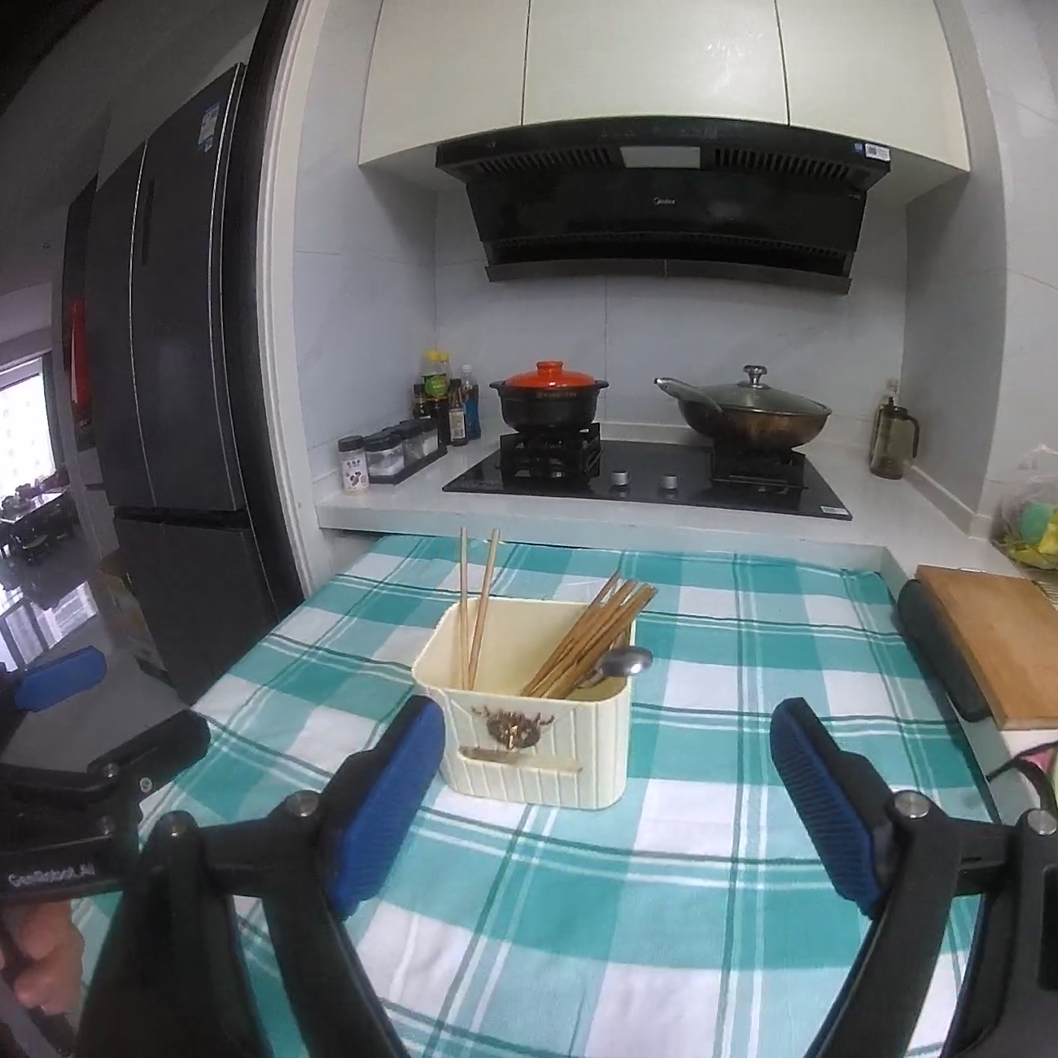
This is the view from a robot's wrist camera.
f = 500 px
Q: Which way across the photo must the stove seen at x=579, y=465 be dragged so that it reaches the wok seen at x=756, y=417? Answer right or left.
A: right
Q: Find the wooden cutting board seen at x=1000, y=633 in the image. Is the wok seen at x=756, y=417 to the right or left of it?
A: left
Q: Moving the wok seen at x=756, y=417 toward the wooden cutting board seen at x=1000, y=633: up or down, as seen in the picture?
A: down
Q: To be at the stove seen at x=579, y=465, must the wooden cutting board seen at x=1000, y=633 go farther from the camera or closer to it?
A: farther
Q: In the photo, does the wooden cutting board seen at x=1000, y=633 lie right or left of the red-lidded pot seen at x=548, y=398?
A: right
